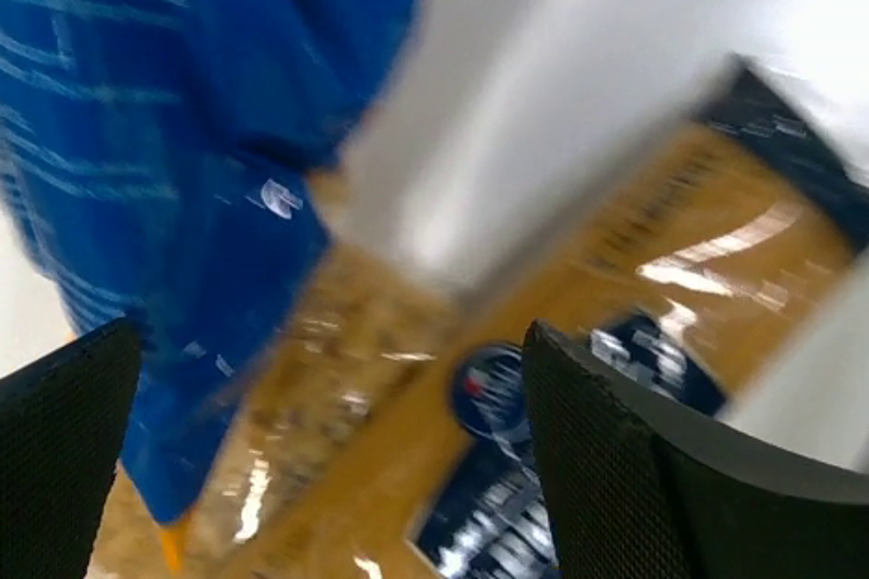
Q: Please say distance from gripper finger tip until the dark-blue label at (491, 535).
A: The dark-blue label at (491, 535) is located 0.114 meters from the end effector's fingertips.
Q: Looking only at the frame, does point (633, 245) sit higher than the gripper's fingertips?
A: Yes.
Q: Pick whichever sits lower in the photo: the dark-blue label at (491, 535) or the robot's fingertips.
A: The dark-blue label at (491, 535) is lower in the photo.
